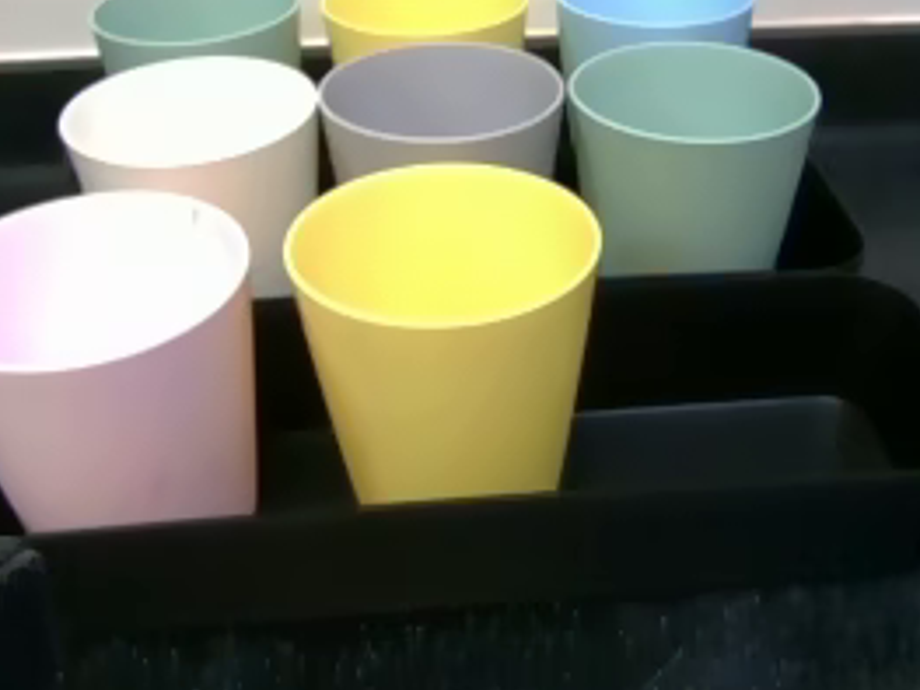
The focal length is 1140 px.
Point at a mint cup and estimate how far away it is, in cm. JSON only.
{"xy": [669, 155], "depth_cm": 31.8}
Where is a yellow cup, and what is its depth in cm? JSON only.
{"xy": [442, 250], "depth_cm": 30.2}
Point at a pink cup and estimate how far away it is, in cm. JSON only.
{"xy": [78, 302], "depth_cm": 28.7}
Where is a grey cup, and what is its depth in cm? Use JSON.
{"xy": [428, 103], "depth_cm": 38.2}
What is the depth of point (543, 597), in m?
0.287
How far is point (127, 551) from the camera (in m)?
0.261
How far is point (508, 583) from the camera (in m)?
0.281
